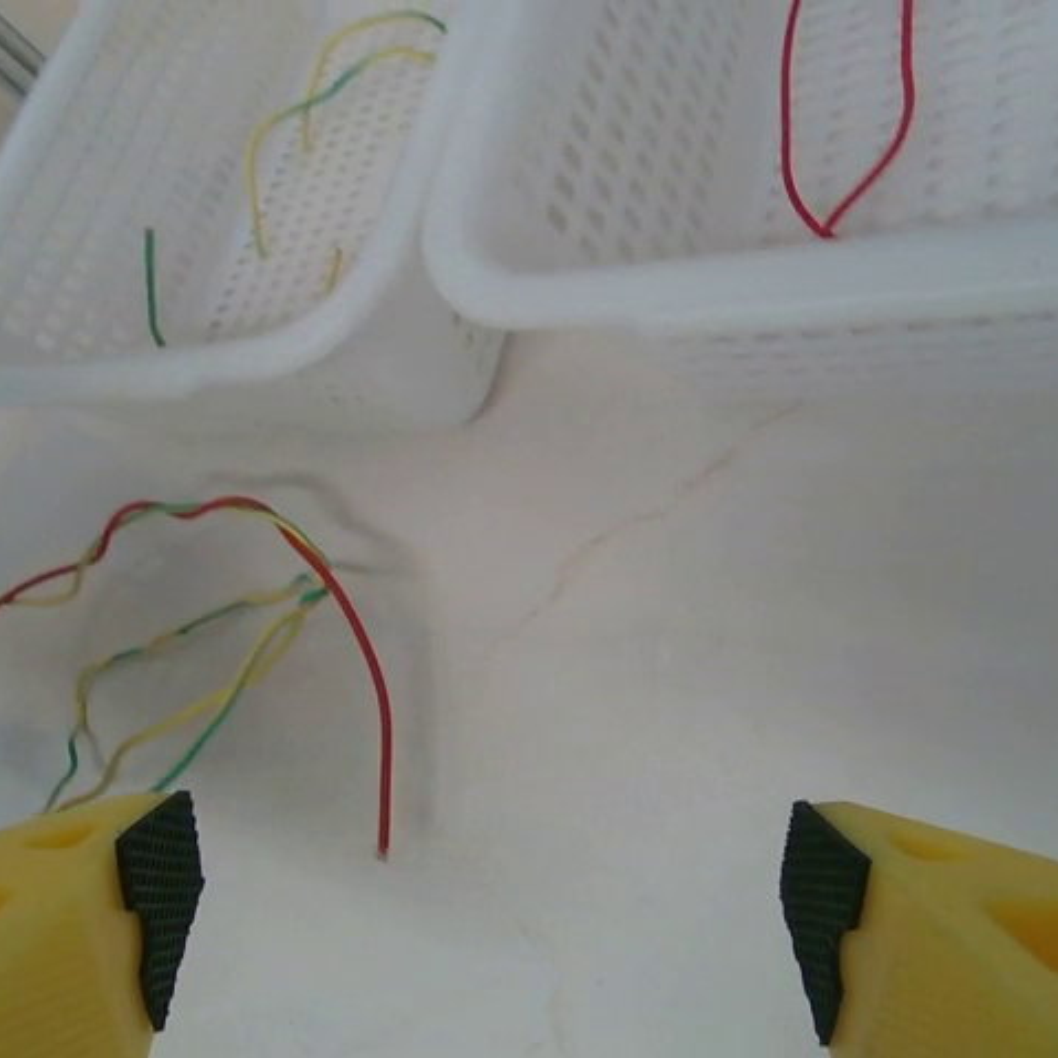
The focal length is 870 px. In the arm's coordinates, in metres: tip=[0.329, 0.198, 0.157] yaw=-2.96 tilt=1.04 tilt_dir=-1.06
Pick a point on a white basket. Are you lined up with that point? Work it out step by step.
White basket: pixel (608, 188)
Going straight down, the gripper lands at: (783, 922)
Error right in the picture ~ -0.006 m
Error up in the picture ~ 0.187 m
Picture right, in the arm's axes = (cos(yaw), sin(yaw)) = (cos(-2.96), sin(-2.96)) = (-0.984, -0.181)
Picture up, in the arm's axes = (-sin(yaw), cos(yaw)) = (0.181, -0.984)
Move = error right * picture right + error up * picture up = -0.006 * (-0.984, -0.181) + 0.187 * (0.181, -0.984) = (0.040, -0.183) m
Goal = tip + move = (0.329, 0.198) + (0.040, -0.183) = (0.369, 0.015) m
Distance to move = sqrt(0.040**2 + (-0.183)**2) = 0.187 m
Lined up (within 0.02 m)? 0.187 >= 0.02, so no
